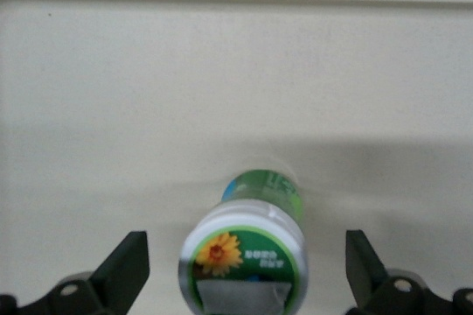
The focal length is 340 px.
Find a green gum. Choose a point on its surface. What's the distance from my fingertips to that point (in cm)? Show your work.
Where the fingertips would meet: pixel (248, 233), depth ≈ 15.5 cm
Green gum: pixel (244, 262), depth ≈ 13.6 cm
Forward = object depth - fingertip depth = 13.6 - 15.5 = -1.9 cm
Right of the fingertips ≈ -0.1 cm
Down from the fingertips ≈ 0.6 cm
Distance = √(forward² + right² + down²) = √((-1.9)² + (-0.1)² + 0.6²) = 2.0 cm
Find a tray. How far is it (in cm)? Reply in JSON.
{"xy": [74, 82], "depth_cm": 22.1}
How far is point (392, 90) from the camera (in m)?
0.209
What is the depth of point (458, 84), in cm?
20.6
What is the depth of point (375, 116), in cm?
21.1
